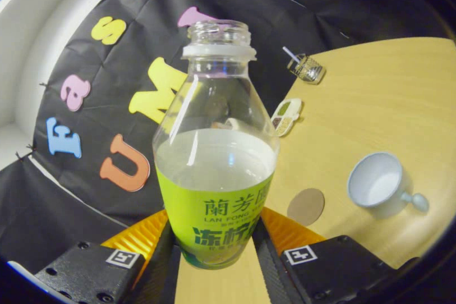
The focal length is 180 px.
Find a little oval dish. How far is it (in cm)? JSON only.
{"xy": [285, 116], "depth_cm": 62.4}
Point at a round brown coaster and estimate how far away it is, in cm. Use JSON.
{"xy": [305, 206], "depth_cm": 32.0}
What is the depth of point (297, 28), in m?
0.704
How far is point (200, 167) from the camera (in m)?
0.072
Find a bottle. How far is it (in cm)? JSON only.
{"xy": [215, 153], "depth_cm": 7.3}
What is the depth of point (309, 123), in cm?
49.8
